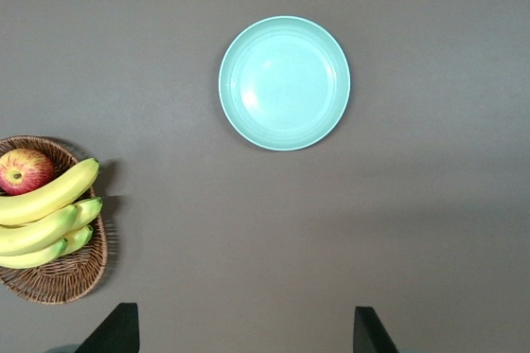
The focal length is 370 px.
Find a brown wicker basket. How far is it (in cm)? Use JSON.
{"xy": [61, 281], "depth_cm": 62.0}
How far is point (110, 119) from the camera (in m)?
0.589
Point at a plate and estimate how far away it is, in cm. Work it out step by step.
Position in the image: (284, 76)
Opposite edges: (284, 16), (284, 150)
Size in pixels = 150 − 16 = 134 px
Real size ≈ 19.8 cm
Distance = focal length × real size / size in pixels = 370 × 19.8 / 134 = 54.7 cm
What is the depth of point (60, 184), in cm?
53.1
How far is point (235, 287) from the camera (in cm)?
63.0
